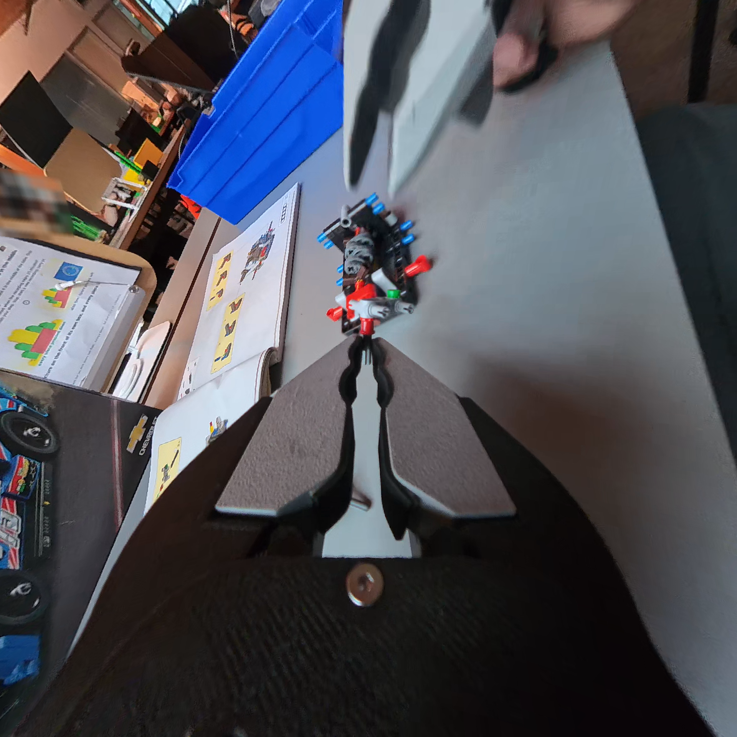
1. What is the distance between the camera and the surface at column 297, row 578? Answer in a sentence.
The surface at column 297, row 578 lies at roughly 0.050 m from the camera.
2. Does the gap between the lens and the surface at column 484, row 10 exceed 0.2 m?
nope
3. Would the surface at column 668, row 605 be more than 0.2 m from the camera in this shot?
nope
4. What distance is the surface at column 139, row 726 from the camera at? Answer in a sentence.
The depth of the surface at column 139, row 726 is 0.037 m.
